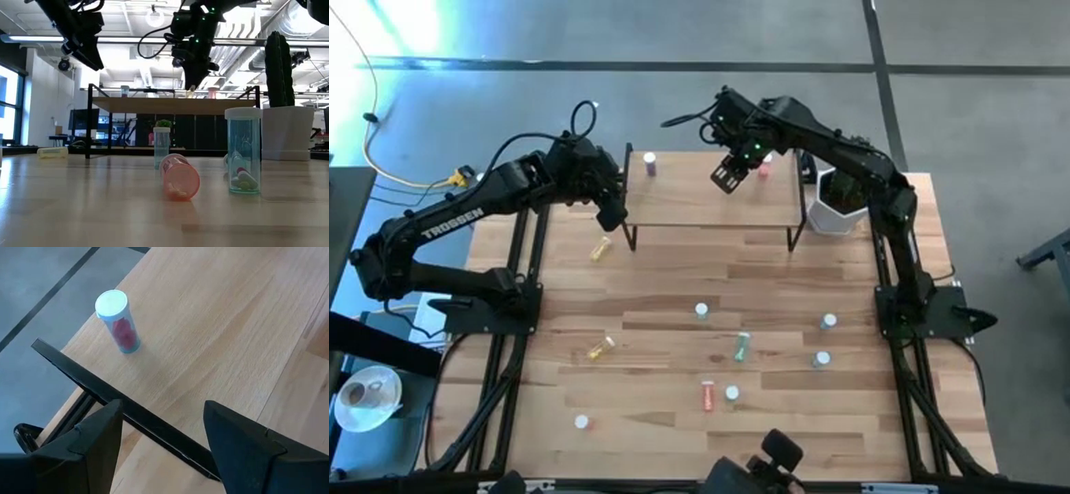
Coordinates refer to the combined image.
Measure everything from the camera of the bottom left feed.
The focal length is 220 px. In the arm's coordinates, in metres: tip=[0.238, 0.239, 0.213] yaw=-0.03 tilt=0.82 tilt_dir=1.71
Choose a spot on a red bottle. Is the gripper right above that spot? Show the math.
Red bottle: pixel (118, 323)
Going straight down, the gripper lands at: (175, 431)
Offset right in the image ≈ -0.037 m
Offset up in the image ≈ 0.082 m
Image right, in the arm's axes = (cos(yaw), sin(yaw)) = (cos(-0.03), sin(-0.03)) = (1.000, -0.030)
Image up, in the arm's axes = (-sin(yaw), cos(yaw)) = (0.030, 1.000)
Move = offset right · image right + offset up · image up = -0.037 · (1.000, -0.030) + 0.082 · (0.030, 1.000) = (-0.035, 0.083) m
Target = tip + move = (0.238, 0.239) + (-0.035, 0.083) = (0.203, 0.322) m
Distance to move = √((-0.035)² + 0.083²) = 0.090 m
Lined up (within 0.02 m)? 0.090 ≥ 0.02, so no
